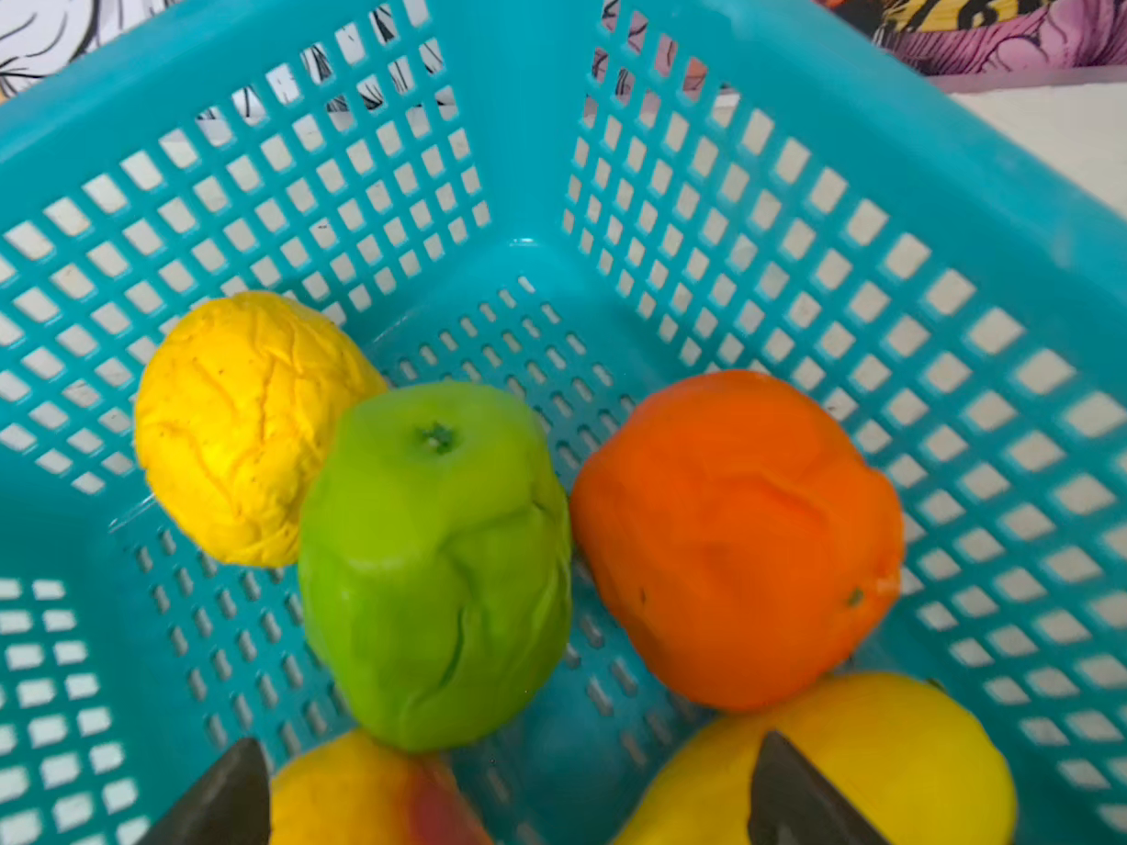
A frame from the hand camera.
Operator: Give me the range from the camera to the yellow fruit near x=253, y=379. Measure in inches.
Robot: approximately 6.1 inches
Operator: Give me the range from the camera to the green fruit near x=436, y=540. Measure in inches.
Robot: approximately 4.8 inches
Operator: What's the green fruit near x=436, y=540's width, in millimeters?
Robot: approximately 59 millimeters
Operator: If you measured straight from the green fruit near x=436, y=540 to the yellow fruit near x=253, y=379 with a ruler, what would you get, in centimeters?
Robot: approximately 6.8 centimeters
